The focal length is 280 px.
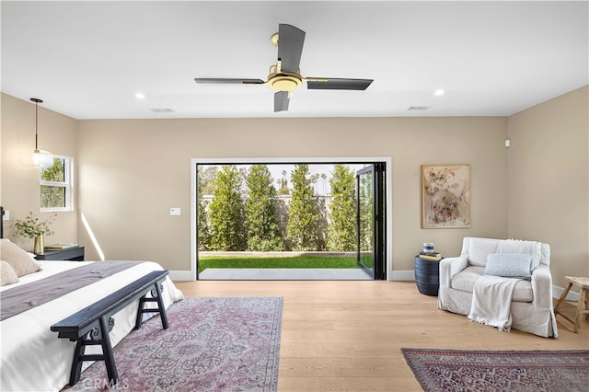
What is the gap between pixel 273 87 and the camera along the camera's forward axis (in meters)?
2.19

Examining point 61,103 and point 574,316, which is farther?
point 61,103

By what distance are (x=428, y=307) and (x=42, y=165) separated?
223 inches

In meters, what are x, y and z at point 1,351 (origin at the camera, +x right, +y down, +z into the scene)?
(-1.65, 0.88, 1.59)

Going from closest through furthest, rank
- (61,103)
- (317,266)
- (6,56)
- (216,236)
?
1. (6,56)
2. (61,103)
3. (317,266)
4. (216,236)

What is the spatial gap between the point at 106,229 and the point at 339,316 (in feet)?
13.0

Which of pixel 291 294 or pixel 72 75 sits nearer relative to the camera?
pixel 72 75

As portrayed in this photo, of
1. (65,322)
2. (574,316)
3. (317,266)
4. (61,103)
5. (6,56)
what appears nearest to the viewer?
(65,322)

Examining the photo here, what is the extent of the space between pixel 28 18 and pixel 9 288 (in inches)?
83.5

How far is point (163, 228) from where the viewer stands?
4.64 metres

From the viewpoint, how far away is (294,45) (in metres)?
1.77

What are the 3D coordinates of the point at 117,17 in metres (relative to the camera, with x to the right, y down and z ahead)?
(-1.27, -1.29, 2.03)

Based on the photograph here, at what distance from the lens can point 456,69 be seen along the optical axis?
2.88 meters

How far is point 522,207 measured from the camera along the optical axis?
4.27 metres

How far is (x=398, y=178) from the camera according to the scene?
4.58 metres

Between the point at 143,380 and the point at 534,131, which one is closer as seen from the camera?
the point at 143,380

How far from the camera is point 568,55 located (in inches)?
103

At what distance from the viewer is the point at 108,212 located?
4.64 metres

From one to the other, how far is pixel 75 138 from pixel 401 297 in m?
5.62

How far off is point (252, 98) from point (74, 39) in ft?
6.17

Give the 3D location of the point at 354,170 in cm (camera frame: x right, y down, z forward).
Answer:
(145, -61, 680)

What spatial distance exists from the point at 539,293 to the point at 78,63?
4.96m

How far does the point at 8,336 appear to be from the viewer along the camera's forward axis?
166 cm
